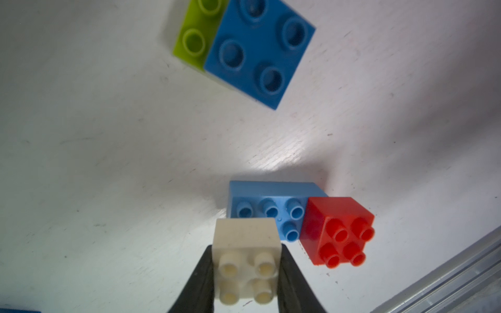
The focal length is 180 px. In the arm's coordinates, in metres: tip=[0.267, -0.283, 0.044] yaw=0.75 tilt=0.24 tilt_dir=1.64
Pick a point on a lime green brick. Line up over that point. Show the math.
Lime green brick: pixel (194, 35)
Spot straight below the gripper: (248, 253)
Gap right in the image ≈ -0.021 m
Gap up in the image ≈ 0.100 m
Image right, in the arm's axes = (cos(yaw), sin(yaw)) = (cos(0.75), sin(0.75)) = (0.732, 0.682)
Image up, in the arm's axes = (-sin(yaw), cos(yaw)) = (-0.682, 0.732)
Move = gap right × image right + gap up × image up = -0.021 × (0.732, 0.682) + 0.100 × (-0.682, 0.732) = (-0.084, 0.059) m
Goal = tip + move = (0.267, -0.283) + (-0.084, 0.059) = (0.183, -0.224) m
Distance to move = √((-0.084)² + 0.059²) = 0.103 m
Already lined up (within 0.02 m)? 0.103 ≥ 0.02, so no
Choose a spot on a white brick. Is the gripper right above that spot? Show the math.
White brick: pixel (245, 238)
Spot straight below the gripper: (248, 253)
Gap right in the image ≈ -0.003 m
Gap up in the image ≈ 0.018 m
Image right, in the arm's axes = (cos(yaw), sin(yaw)) = (cos(0.75), sin(0.75)) = (0.732, 0.682)
Image up, in the arm's axes = (-sin(yaw), cos(yaw)) = (-0.682, 0.732)
Move = gap right × image right + gap up × image up = -0.003 × (0.732, 0.682) + 0.018 × (-0.682, 0.732) = (-0.014, 0.011) m
Goal = tip + move = (0.267, -0.283) + (-0.014, 0.011) = (0.253, -0.272) m
Distance to move = √((-0.014)² + 0.011²) = 0.018 m
Lined up (within 0.02 m)? 0.018 < 0.02, so yes
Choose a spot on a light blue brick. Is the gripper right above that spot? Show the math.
Light blue brick: pixel (271, 206)
Spot straight below the gripper: (248, 253)
Gap right in the image ≈ 0.016 m
Gap up in the image ≈ 0.018 m
Image right, in the arm's axes = (cos(yaw), sin(yaw)) = (cos(0.75), sin(0.75)) = (0.732, 0.682)
Image up, in the arm's axes = (-sin(yaw), cos(yaw)) = (-0.682, 0.732)
Move = gap right × image right + gap up × image up = 0.016 × (0.732, 0.682) + 0.018 × (-0.682, 0.732) = (-0.001, 0.024) m
Goal = tip + move = (0.267, -0.283) + (-0.001, 0.024) = (0.266, -0.259) m
Distance to move = √((-0.001)² + 0.024²) = 0.024 m
Lined up (within 0.02 m)? 0.024 ≥ 0.02, so no
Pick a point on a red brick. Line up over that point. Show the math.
Red brick: pixel (339, 233)
Spot straight below the gripper: (248, 253)
Gap right in the image ≈ 0.055 m
Gap up in the image ≈ 0.003 m
Image right, in the arm's axes = (cos(yaw), sin(yaw)) = (cos(0.75), sin(0.75)) = (0.732, 0.682)
Image up, in the arm's axes = (-sin(yaw), cos(yaw)) = (-0.682, 0.732)
Move = gap right × image right + gap up × image up = 0.055 × (0.732, 0.682) + 0.003 × (-0.682, 0.732) = (0.038, 0.040) m
Goal = tip + move = (0.267, -0.283) + (0.038, 0.040) = (0.305, -0.243) m
Distance to move = √(0.038² + 0.040²) = 0.055 m
Already lined up (within 0.02 m)? 0.055 ≥ 0.02, so no
